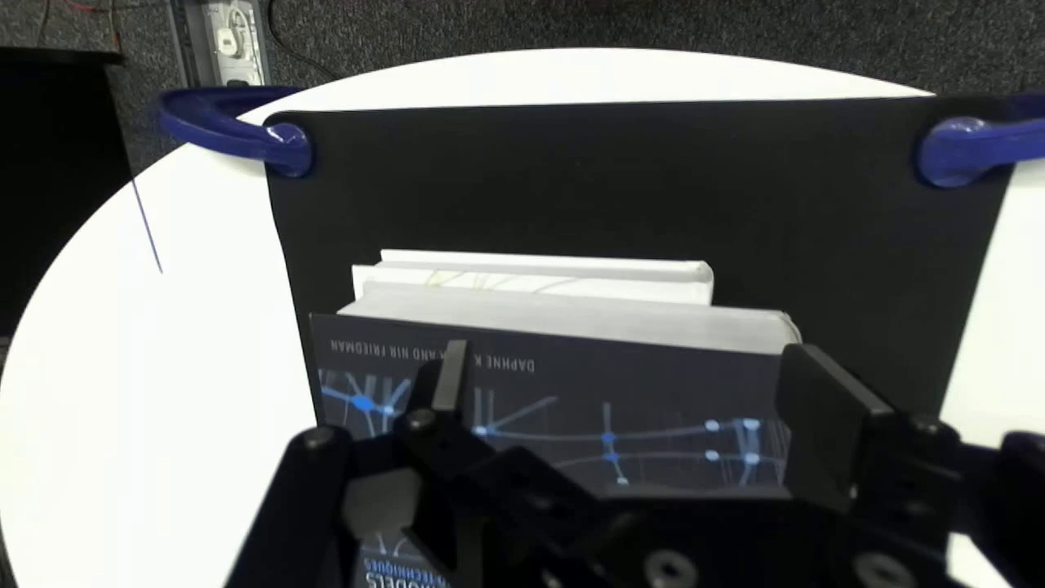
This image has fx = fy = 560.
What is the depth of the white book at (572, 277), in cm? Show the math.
True size ≈ 19.8 cm
Edges: (352, 273), (713, 280)
Apparent size = √((713 - 352)² + (280 - 273)²) = 361 px
Depth = focal length · true size / apparent size = 560 · 19.8 / 361 = 30.7 cm
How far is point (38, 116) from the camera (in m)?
1.059
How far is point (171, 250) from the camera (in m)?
0.378
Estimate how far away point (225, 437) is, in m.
0.432
